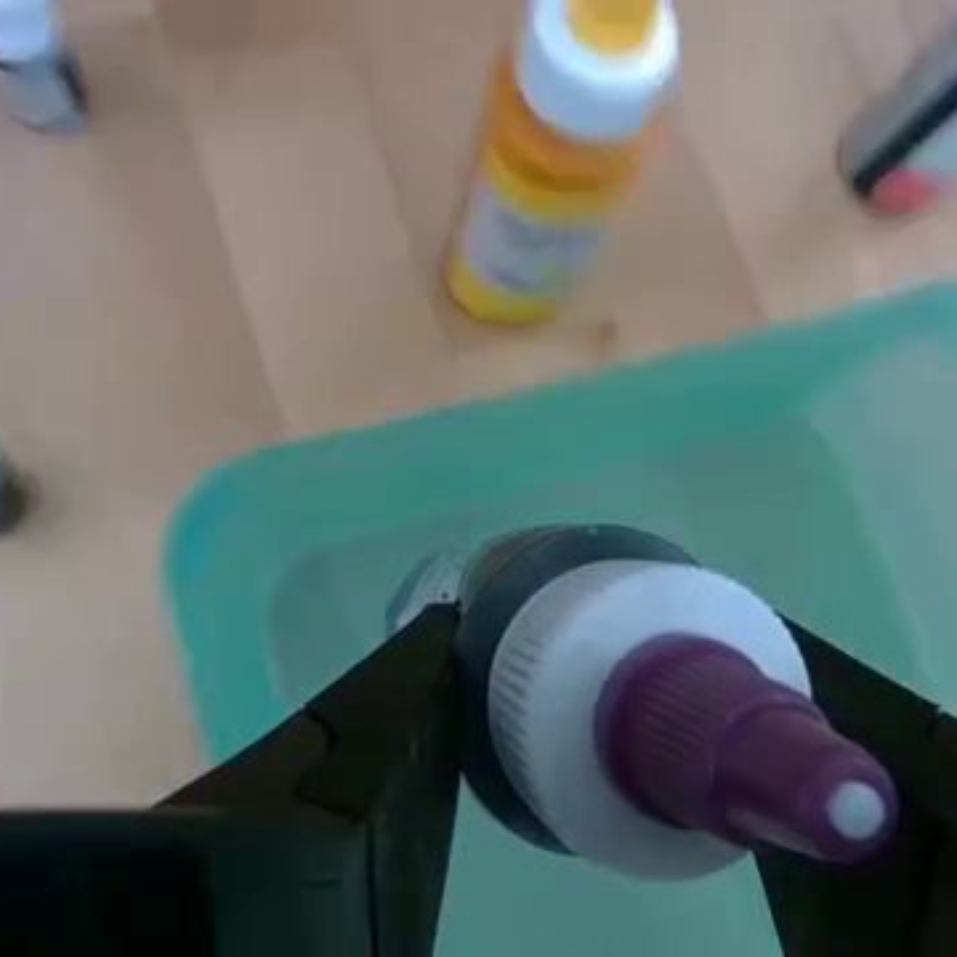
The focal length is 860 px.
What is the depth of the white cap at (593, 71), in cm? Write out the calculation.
True size ≈ 3.0 cm
Endpoints: (517, 71), (676, 71)
Apparent size = 676 − 517 = 159 px
Depth = focal length × true size ÷ apparent size = 860 × 3.0 ÷ 159 = 16.2 cm
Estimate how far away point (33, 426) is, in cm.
20.9
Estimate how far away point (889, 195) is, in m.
0.263
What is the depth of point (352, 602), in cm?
21.4
